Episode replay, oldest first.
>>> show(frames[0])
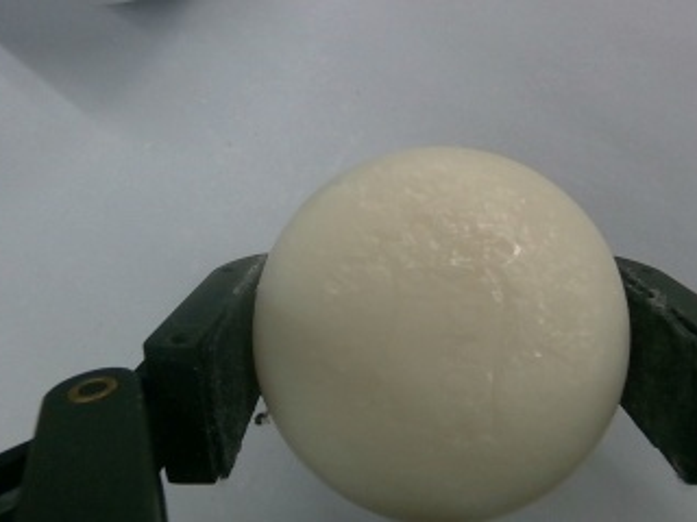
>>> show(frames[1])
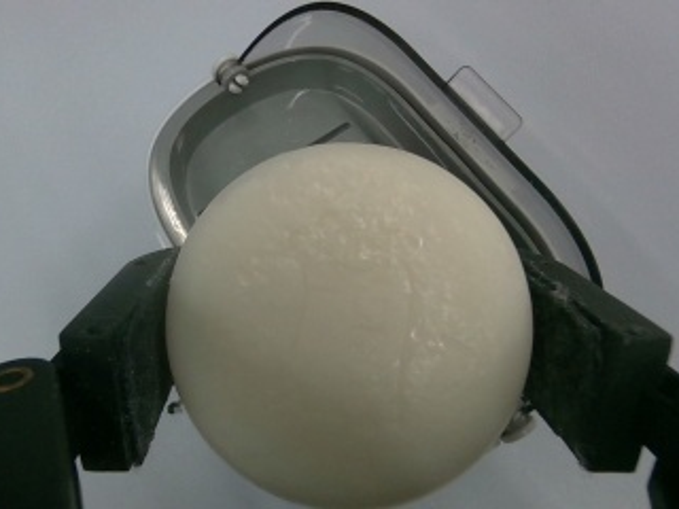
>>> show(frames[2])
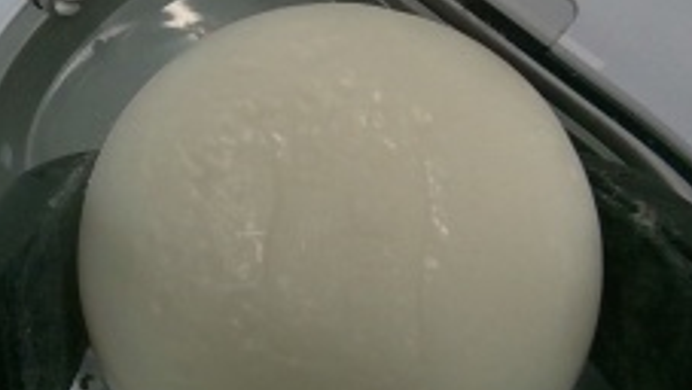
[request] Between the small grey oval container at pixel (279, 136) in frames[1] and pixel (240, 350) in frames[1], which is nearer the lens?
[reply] Between pixel (240, 350) in frames[1] and the small grey oval container at pixel (279, 136) in frames[1], the one that comes first in depth is pixel (240, 350) in frames[1].
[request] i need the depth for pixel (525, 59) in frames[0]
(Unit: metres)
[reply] Looking through the camera, pixel (525, 59) in frames[0] is about 0.14m away.
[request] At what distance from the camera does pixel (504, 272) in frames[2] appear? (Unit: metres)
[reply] The estimated depth of pixel (504, 272) in frames[2] from the camera is 0.08m.
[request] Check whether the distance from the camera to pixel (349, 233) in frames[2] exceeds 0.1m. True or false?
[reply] False
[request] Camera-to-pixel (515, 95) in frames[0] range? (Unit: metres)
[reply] Pixel (515, 95) in frames[0] lies at roughly 0.14m from the camera.
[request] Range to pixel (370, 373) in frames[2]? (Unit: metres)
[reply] The scene depth at pixel (370, 373) in frames[2] is 0.07m.
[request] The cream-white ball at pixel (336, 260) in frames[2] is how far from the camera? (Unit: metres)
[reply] The z-distance from the camera to the cream-white ball at pixel (336, 260) in frames[2] is 0.07m.
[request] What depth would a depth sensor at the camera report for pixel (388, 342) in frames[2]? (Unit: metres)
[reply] The distance from the camera to pixel (388, 342) in frames[2] is 0.07m.
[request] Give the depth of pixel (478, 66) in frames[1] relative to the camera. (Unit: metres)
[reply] The range from the camera to pixel (478, 66) in frames[1] is 0.18m.
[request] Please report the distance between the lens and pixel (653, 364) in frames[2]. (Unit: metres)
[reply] The z-distance from the camera to pixel (653, 364) in frames[2] is 0.08m.
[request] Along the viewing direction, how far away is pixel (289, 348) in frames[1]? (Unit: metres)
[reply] The camera is separated from pixel (289, 348) in frames[1] by 0.07m.
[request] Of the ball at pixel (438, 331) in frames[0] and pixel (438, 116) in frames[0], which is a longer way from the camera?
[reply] Between the ball at pixel (438, 331) in frames[0] and pixel (438, 116) in frames[0], the one lying at greater depth is pixel (438, 116) in frames[0].
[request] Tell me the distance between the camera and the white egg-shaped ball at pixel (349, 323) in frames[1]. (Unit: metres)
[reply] Judging by eye, the white egg-shaped ball at pixel (349, 323) in frames[1] is 0.07m from the camera.
